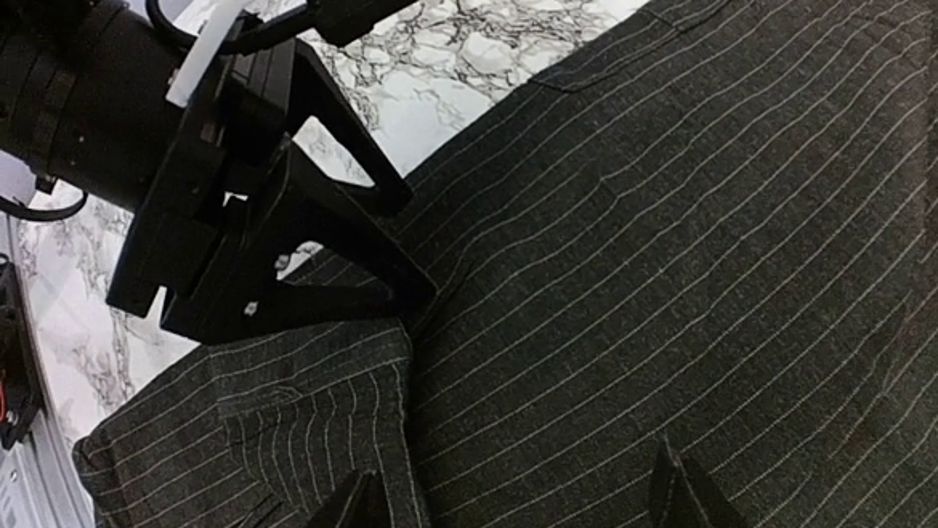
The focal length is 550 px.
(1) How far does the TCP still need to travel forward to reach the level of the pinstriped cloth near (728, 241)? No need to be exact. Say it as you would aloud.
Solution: one hundred six millimetres
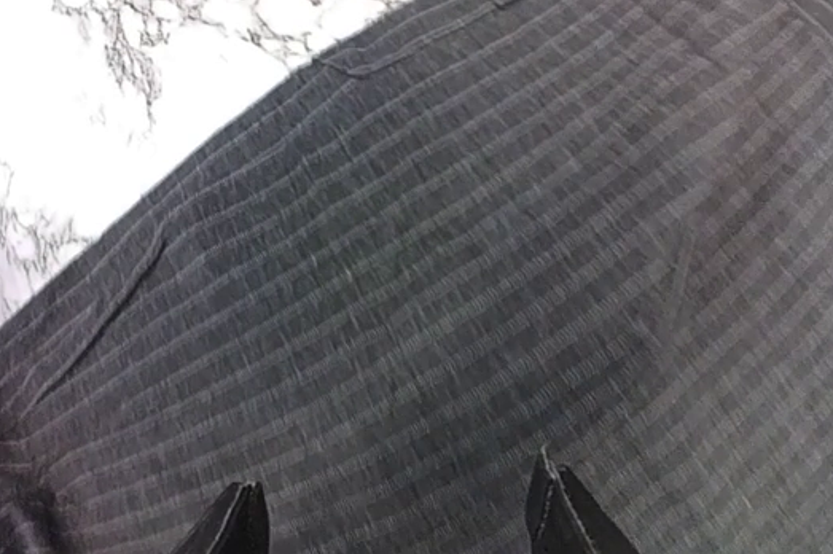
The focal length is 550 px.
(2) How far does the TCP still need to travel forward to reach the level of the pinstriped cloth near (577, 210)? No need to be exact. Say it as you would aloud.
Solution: ninety-five millimetres
